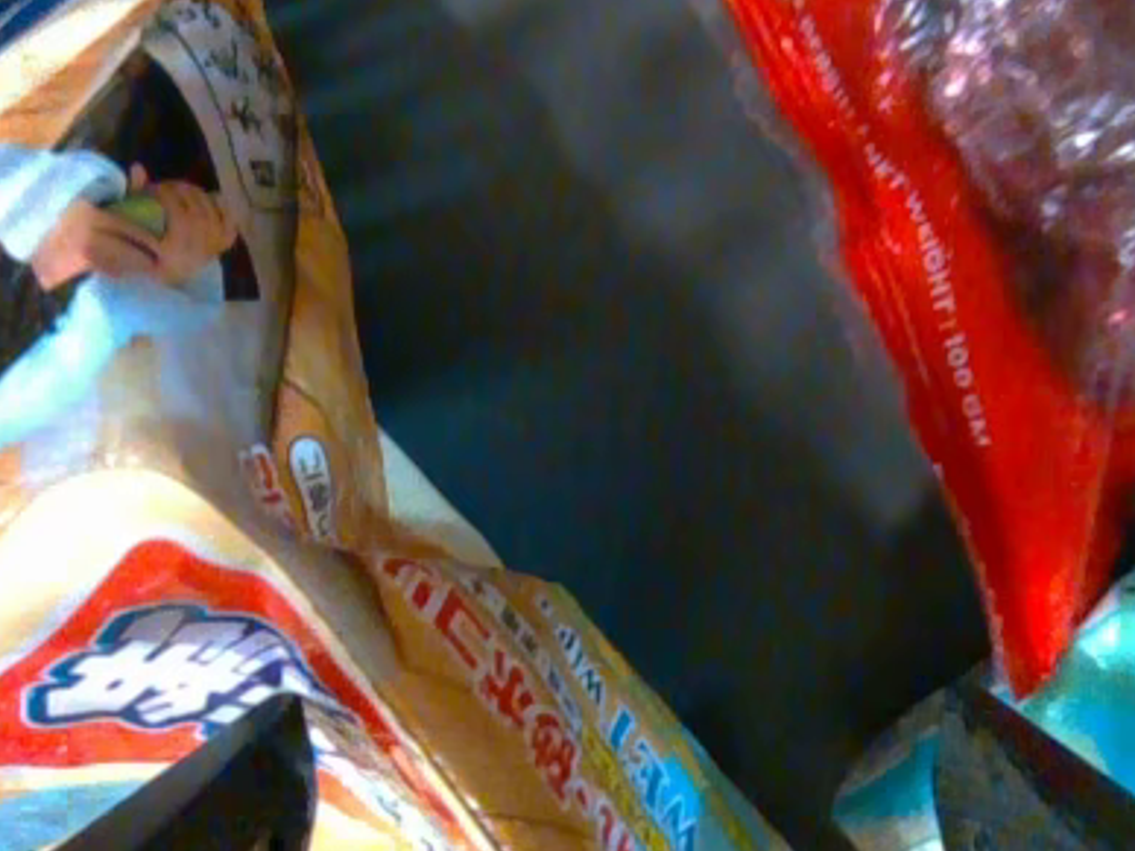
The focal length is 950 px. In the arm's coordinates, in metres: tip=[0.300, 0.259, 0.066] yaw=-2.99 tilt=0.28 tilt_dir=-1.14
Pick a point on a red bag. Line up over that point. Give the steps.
Red bag: pixel (1080, 405)
Going straight down, the gripper lands at: (649, 585)
Error right in the picture ≈ 0.046 m
Error up in the picture ≈ 0.034 m
Picture right, in the arm's axes = (cos(yaw), sin(yaw)) = (cos(-2.99), sin(-2.99)) = (-0.989, -0.151)
Picture up, in the arm's axes = (-sin(yaw), cos(yaw)) = (0.151, -0.989)
Move = error right × picture right + error up × picture up = 0.046 × (-0.989, -0.151) + 0.034 × (0.151, -0.989) = (-0.040, -0.041) m
Target = tip + move = (0.300, 0.259) + (-0.040, -0.041) = (0.260, 0.218) m
Distance to move = √((-0.040)² + (-0.041)²) = 0.057 m
Lined up before the move (within 0.02 m)? 0.057 ≥ 0.02, so no
